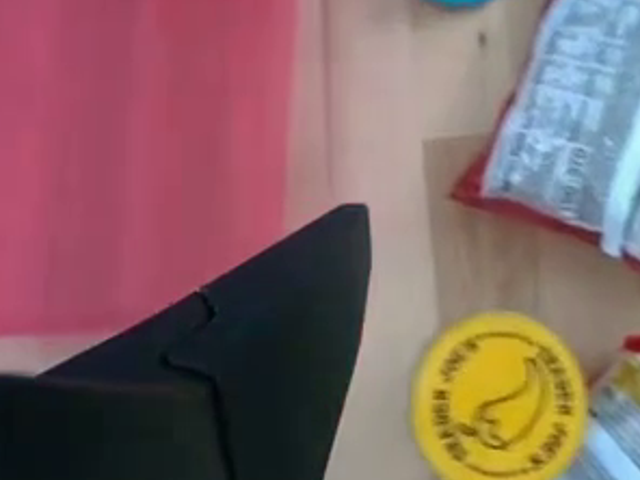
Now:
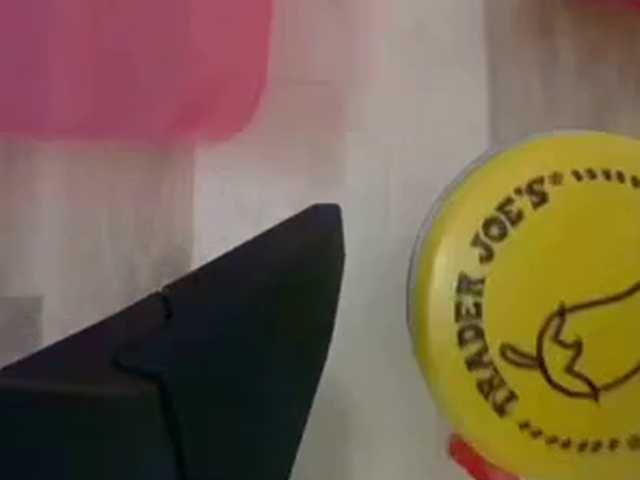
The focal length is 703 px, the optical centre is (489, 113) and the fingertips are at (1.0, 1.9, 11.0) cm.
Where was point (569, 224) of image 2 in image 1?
[487, 360]
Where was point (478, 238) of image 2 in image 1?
[442, 370]
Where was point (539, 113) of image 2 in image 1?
[469, 286]
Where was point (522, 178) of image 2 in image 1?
[464, 337]
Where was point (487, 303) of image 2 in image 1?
[449, 403]
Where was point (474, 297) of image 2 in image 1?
[442, 400]
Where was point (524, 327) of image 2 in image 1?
[467, 414]
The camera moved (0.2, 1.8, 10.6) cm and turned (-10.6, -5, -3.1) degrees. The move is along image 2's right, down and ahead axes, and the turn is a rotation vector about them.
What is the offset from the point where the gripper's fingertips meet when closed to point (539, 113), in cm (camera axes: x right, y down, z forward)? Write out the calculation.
In image 1: (469, 286)
Lens distortion: small
Without the rotation = (469, 286) rotated by (10.6, 5, 3.1) degrees = (525, 153)
Disparity in y = 153 - 113 = 40 px
Pixels from centre = 153 - 113 = 40 px
Depth = (focal length × move down - pixels from centre × move ahead) / disparity = (703 × 1.8 - 40 × 10.6) / 40 = (1265.4 - 424) / 40 = 841.4 / 40 = 21.0 cm
Right of the camera = (x - centre x) × depth / focal length = (539 - 489) × 21.0 / 703 = 1.5 cm
Down from the camera = (y - centre y) × depth / focal length = (113 - 113) × 21.0 / 703 = 0.0 cm
Offset = (right, down, depth) - fingertips = (1.5, 0.0, 21.0) - (1.0, 1.9, 11.0) = (0.5, -1.9, 10.0) cm
Would closing now pinch that exact spot? no
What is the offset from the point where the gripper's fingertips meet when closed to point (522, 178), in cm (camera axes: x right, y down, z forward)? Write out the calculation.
In image 1: (464, 337)
Lens distortion: small, but there's too little parallax to triangulate reliably
Estimated depth ≈ 9.5 cm
Right of the camera = (x - centre x) × depth / focal length = (522 - 489) × 9.5 / 703 = 0.4 cm
Down from the camera = (y - centre y) × depth / focal length = (178 - 113) × 9.5 / 703 = 0.9 cm
Offset = (right, down, depth) - fingertips = (0.4, 0.9, 9.5) - (1.0, 1.9, 11.0) = (-0.6, -1.0, -1.5) cm
Would closing now pinch that exact spot? maybe
